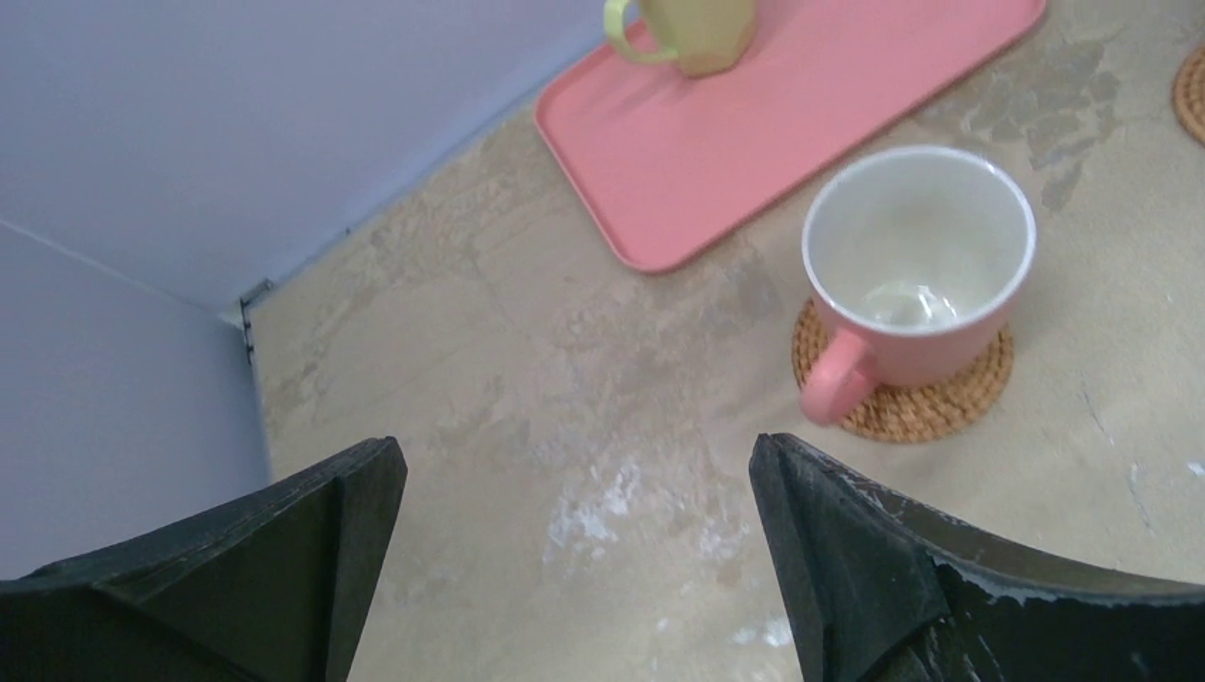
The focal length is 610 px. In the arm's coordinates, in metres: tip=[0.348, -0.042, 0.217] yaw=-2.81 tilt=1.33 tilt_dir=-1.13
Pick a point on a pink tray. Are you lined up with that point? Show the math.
Pink tray: at (679, 149)
Spot straight below the gripper: (753, 562)
Offset right in the image: about -0.018 m
Offset up in the image: about 0.278 m
Image right, in the arm's axes = (cos(yaw), sin(yaw)) = (cos(-2.81), sin(-2.81)) = (-0.946, -0.326)
Image up, in the arm's axes = (-sin(yaw), cos(yaw)) = (0.326, -0.946)
Move = offset right * image right + offset up * image up = -0.018 * (-0.946, -0.326) + 0.278 * (0.326, -0.946) = (0.108, -0.257) m
Goal = tip + move = (0.348, -0.042) + (0.108, -0.257) = (0.456, -0.299) m
Distance to move = sqrt(0.108^2 + (-0.257)^2) = 0.279 m
Lined up (within 0.02 m)? 0.279 >= 0.02, so no
